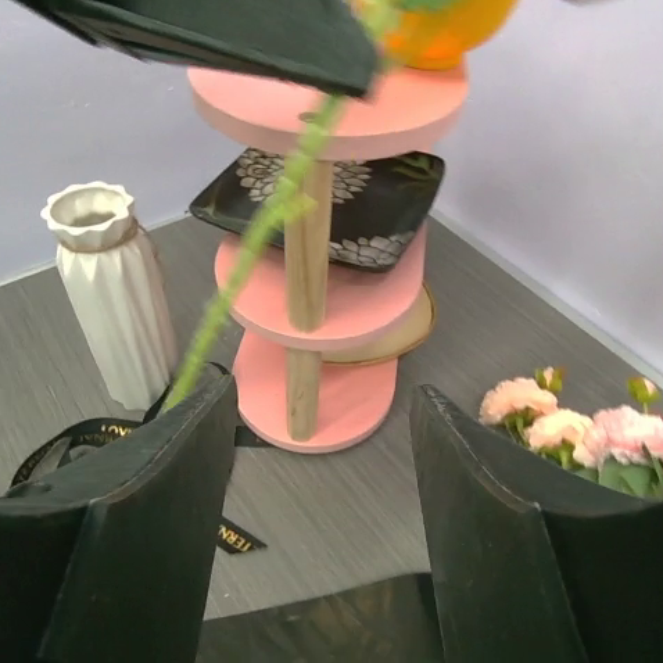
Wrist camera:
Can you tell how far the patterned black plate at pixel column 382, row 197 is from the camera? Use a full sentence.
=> The depth at the patterned black plate at pixel column 382, row 197 is 51.3 centimetres.
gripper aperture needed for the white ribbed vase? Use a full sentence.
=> The real-world width of the white ribbed vase is close to 7.9 centimetres.
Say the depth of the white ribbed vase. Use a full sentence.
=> From the viewpoint of this photo, the white ribbed vase is 44.2 centimetres away.
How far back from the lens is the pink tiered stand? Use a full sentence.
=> The pink tiered stand is at a depth of 39.5 centimetres.
